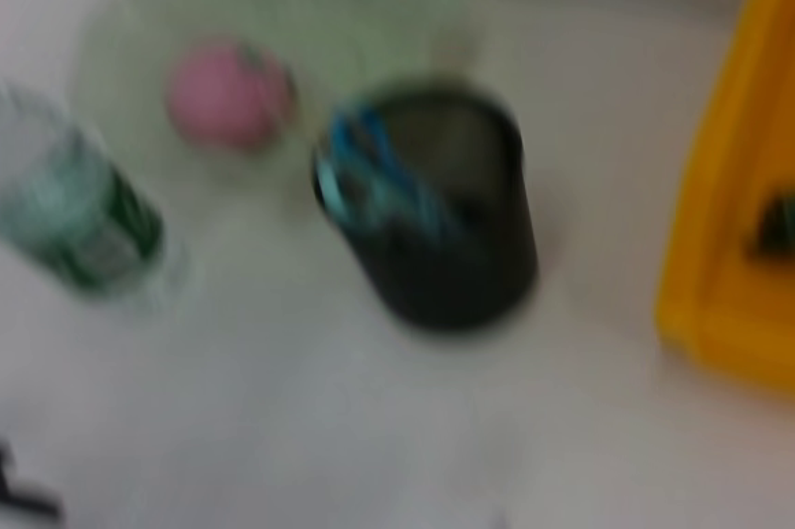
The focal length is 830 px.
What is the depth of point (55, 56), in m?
0.53
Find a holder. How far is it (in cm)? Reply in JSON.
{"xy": [433, 207], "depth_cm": 30.4}
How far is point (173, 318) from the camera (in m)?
0.40
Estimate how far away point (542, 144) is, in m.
0.41
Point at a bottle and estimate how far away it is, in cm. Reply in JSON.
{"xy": [70, 215], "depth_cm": 34.5}
